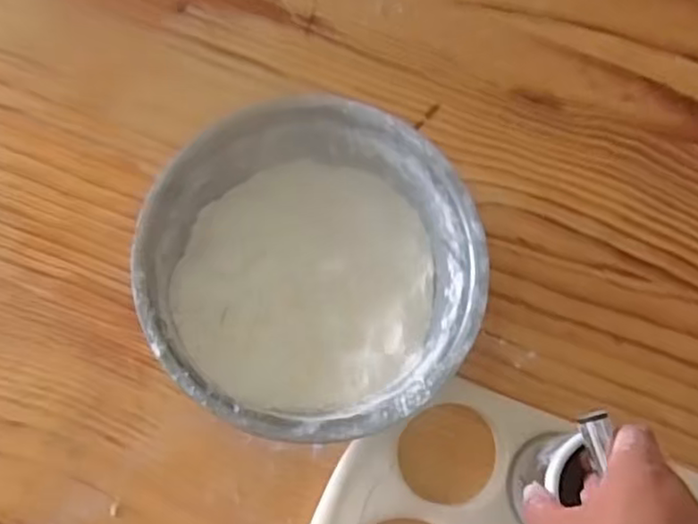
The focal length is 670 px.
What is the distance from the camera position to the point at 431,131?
0.539 metres

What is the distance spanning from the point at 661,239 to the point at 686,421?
14.1cm

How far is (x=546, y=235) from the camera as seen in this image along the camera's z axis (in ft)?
1.756

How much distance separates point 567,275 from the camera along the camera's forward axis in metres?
0.531

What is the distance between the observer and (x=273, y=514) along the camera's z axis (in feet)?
1.486

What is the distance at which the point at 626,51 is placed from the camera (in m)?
0.576

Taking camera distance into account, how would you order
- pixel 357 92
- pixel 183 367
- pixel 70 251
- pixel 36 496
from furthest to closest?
pixel 357 92 > pixel 70 251 > pixel 36 496 > pixel 183 367

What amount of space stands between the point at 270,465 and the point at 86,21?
37.5 cm

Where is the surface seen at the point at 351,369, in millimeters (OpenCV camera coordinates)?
(2, 73, 454)

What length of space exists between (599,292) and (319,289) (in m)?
0.221

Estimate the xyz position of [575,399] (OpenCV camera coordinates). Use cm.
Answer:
(16.7, 10.1, 50.7)

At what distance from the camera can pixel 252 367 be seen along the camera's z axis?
0.445 meters

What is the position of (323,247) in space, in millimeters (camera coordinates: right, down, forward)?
(-19, -11, 492)

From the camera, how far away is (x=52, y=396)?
45.5 cm

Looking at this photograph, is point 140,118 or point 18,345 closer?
point 18,345

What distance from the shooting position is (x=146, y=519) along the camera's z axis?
439 millimetres

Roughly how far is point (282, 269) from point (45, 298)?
0.174m

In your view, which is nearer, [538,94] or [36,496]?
[36,496]

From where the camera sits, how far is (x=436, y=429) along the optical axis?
1.572 feet

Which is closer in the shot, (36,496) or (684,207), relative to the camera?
(36,496)

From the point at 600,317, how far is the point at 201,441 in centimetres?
31.2

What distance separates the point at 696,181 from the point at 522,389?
228 mm

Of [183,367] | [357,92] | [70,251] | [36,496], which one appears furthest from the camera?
[357,92]
